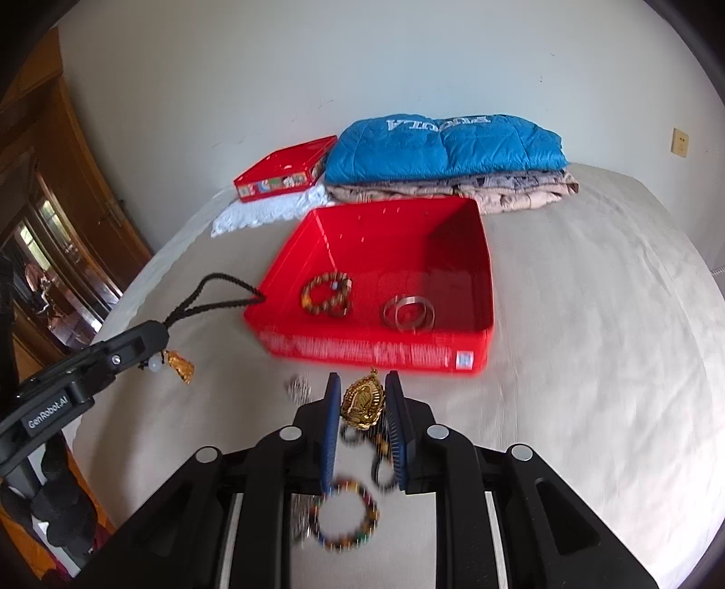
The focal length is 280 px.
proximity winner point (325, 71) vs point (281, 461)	point (281, 461)
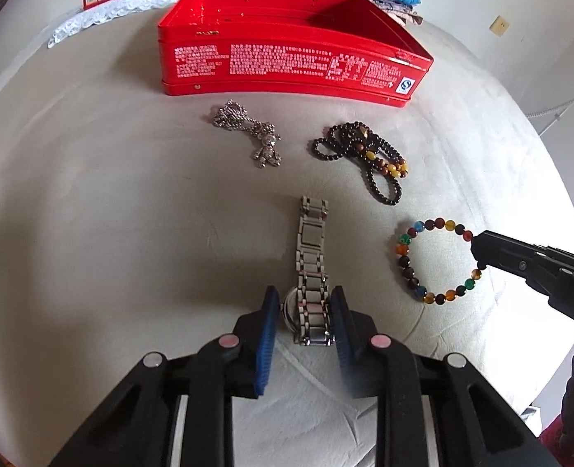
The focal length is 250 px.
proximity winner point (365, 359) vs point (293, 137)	point (365, 359)
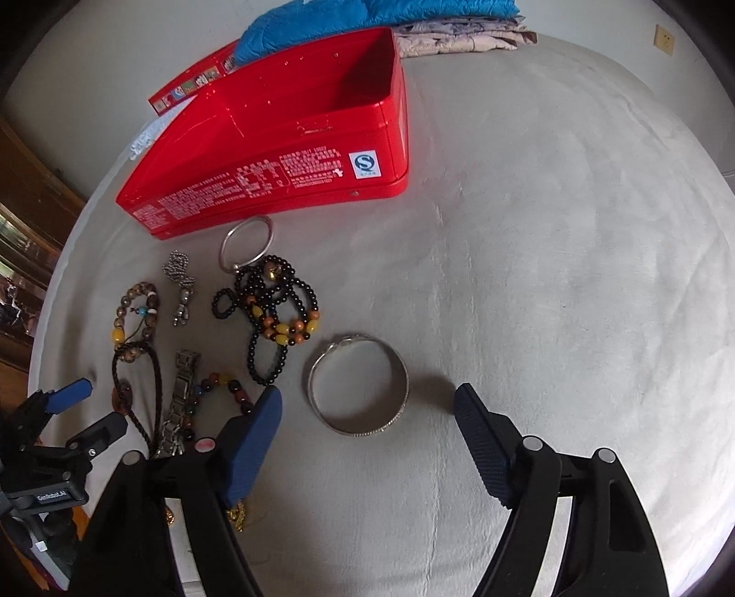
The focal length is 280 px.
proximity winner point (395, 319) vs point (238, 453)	point (238, 453)
